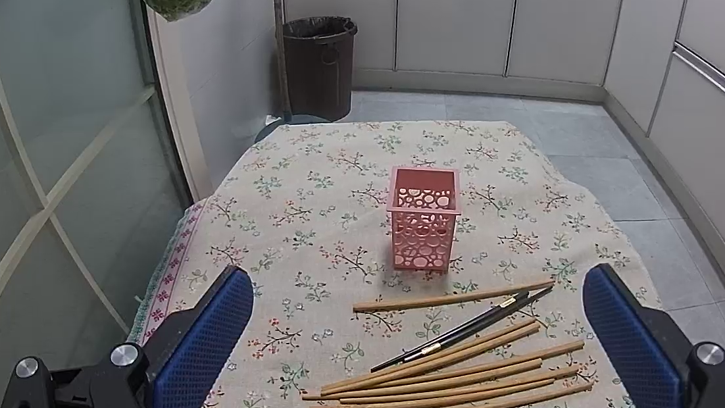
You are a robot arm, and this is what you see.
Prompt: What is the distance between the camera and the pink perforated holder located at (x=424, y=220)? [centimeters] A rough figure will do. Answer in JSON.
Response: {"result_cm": 43}

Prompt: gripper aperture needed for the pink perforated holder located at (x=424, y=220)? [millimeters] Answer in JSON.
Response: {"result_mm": 71}

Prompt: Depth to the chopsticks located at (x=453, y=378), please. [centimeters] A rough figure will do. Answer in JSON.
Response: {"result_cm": 35}

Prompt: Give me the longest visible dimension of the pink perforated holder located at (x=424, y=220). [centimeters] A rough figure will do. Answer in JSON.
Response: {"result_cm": 12}

